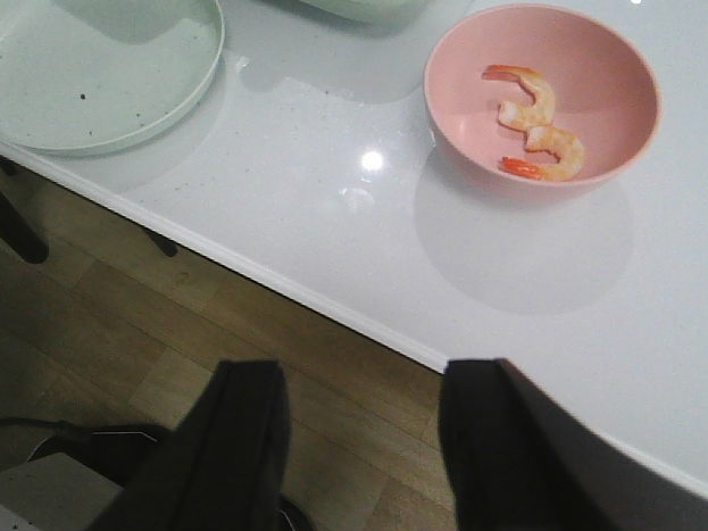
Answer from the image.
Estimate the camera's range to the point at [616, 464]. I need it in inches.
3.0
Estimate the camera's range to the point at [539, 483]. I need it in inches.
3.1
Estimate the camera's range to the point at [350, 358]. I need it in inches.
43.4
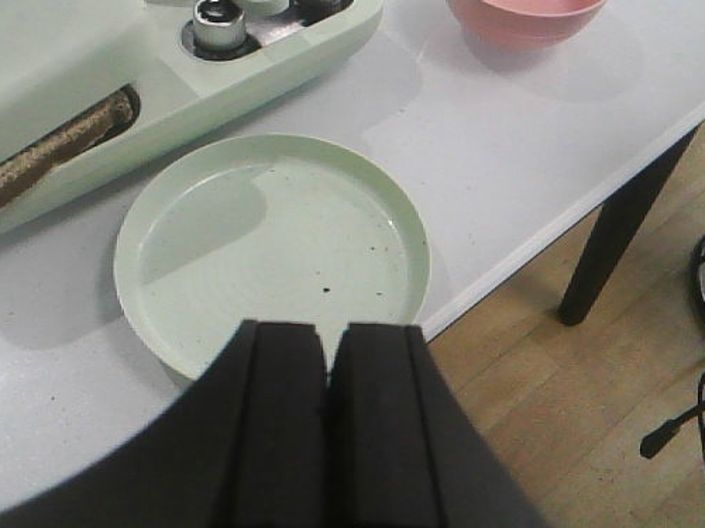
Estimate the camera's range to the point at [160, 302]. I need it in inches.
15.7
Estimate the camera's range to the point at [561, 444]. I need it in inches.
47.7
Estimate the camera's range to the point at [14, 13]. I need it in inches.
14.0
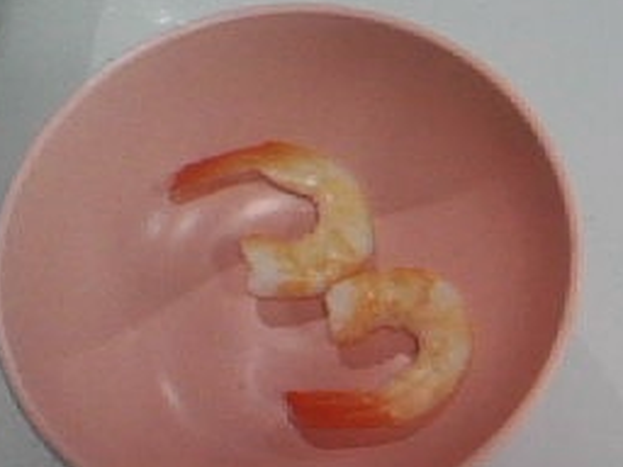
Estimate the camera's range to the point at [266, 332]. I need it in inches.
12.7
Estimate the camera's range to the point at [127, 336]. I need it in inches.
12.3
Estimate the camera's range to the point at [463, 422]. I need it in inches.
11.1
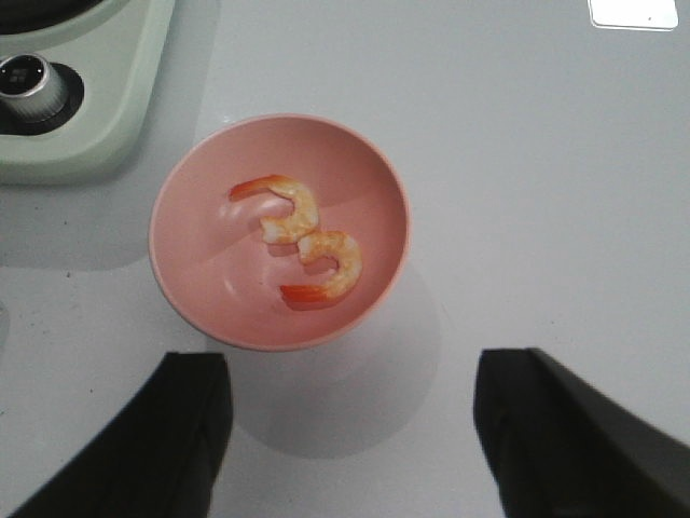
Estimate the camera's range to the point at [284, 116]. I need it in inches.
11.8
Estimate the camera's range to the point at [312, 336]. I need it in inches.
10.6
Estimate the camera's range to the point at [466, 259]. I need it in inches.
12.9
